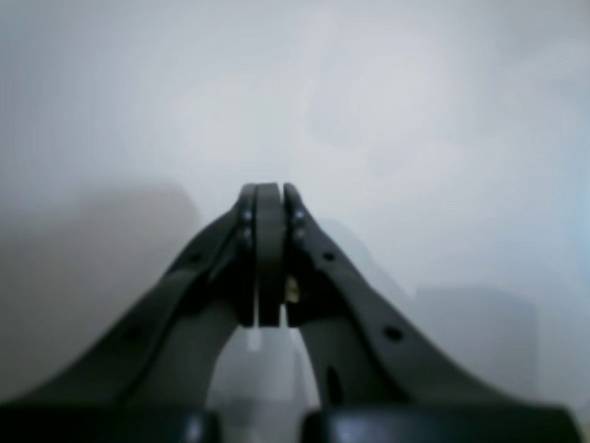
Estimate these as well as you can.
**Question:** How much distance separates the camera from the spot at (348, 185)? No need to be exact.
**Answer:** 6 inches

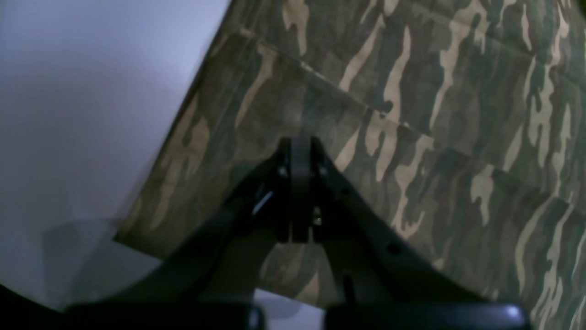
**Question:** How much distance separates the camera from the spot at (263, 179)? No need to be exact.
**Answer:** 3 inches

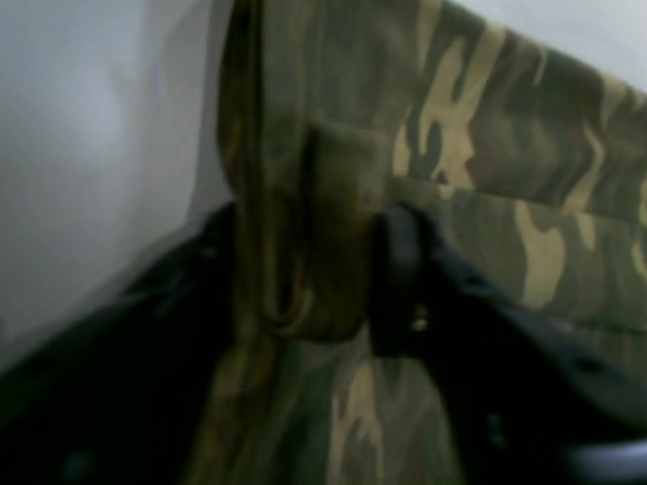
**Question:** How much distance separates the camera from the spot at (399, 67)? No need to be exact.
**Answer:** 5 inches

